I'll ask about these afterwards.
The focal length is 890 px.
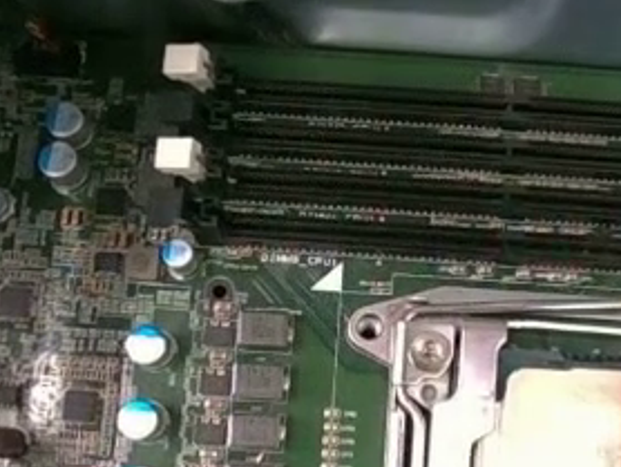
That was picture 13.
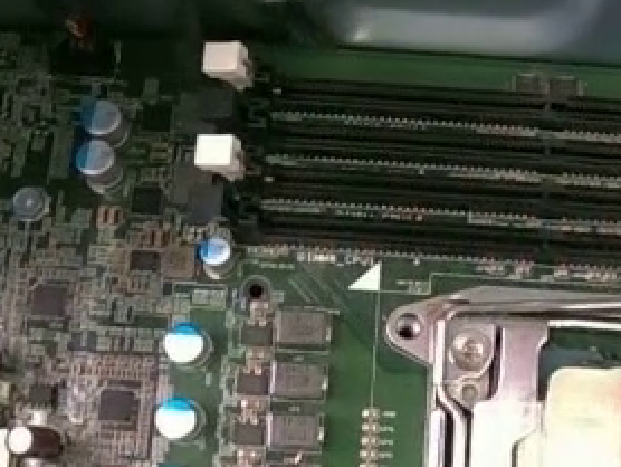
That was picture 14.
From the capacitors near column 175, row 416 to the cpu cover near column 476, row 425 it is 5.9 cm.
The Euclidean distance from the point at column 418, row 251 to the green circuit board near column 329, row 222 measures 2.0 cm.
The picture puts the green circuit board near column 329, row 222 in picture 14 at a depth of 18.7 cm.
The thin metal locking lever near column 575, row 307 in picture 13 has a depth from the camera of 18.1 cm.
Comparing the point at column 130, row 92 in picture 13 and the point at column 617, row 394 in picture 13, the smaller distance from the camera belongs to the point at column 617, row 394 in picture 13.
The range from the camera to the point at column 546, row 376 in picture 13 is 17.3 cm.
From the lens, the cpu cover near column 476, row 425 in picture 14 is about 17.1 cm away.
